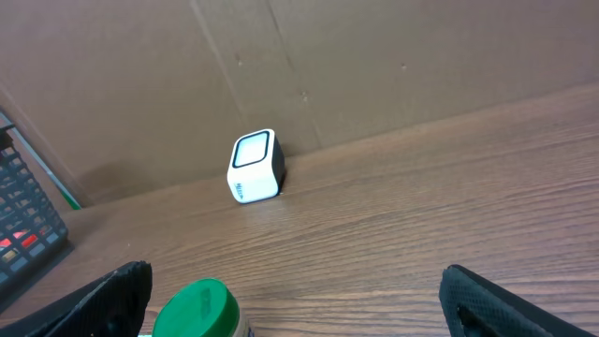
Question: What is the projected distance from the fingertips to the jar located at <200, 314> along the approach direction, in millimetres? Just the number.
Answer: 96

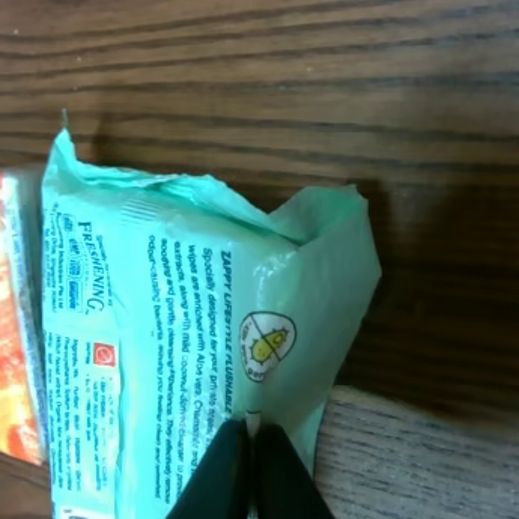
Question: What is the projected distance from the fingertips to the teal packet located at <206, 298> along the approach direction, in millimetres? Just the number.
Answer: 6

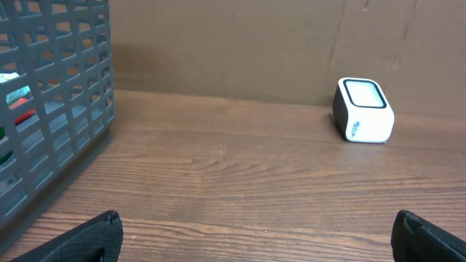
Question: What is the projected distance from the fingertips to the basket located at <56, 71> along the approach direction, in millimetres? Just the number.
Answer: 194

